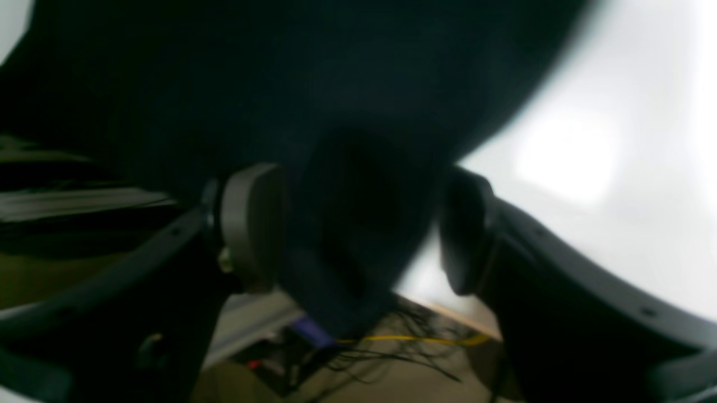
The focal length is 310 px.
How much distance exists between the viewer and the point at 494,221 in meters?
0.076
